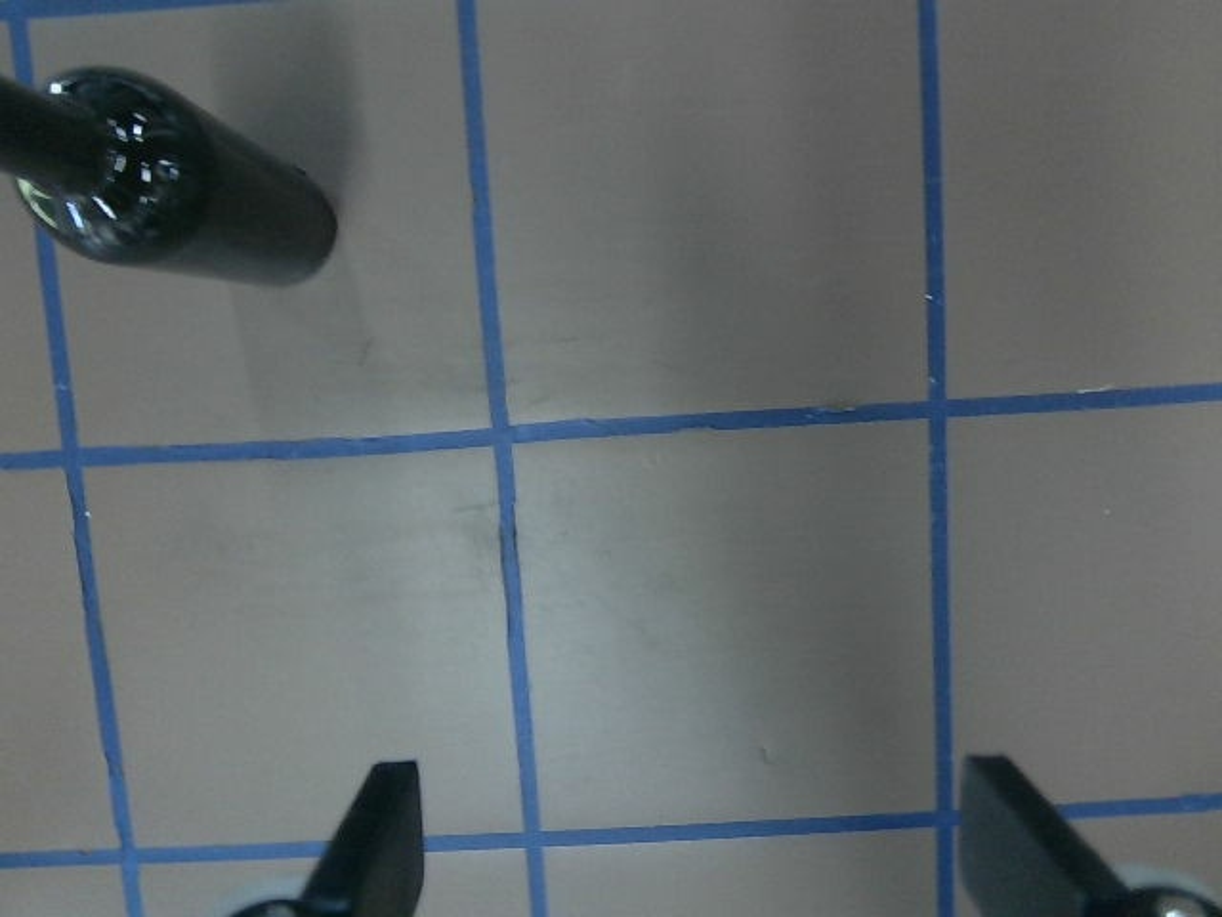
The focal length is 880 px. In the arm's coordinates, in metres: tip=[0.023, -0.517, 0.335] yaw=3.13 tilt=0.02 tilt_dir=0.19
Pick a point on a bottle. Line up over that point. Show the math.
Bottle: at (128, 172)
Spot straight below the gripper: (650, 498)
Gap right in the picture ≈ -0.182 m
Gap up in the picture ≈ 0.144 m
Picture right, in the arm's axes = (cos(yaw), sin(yaw)) = (cos(3.13), sin(3.13)) = (-1.000, 0.012)
Picture up, in the arm's axes = (-sin(yaw), cos(yaw)) = (-0.012, -1.000)
Move = gap right × picture right + gap up × picture up = -0.182 × (-1.000, 0.012) + 0.144 × (-0.012, -1.000) = (0.180, -0.146) m
Goal = tip + move = (0.023, -0.517) + (0.180, -0.146) = (0.203, -0.663) m
Distance to move = √(0.180² + (-0.146)²) = 0.232 m
Already lined up (within 0.02 m)? 0.232 ≥ 0.02, so no
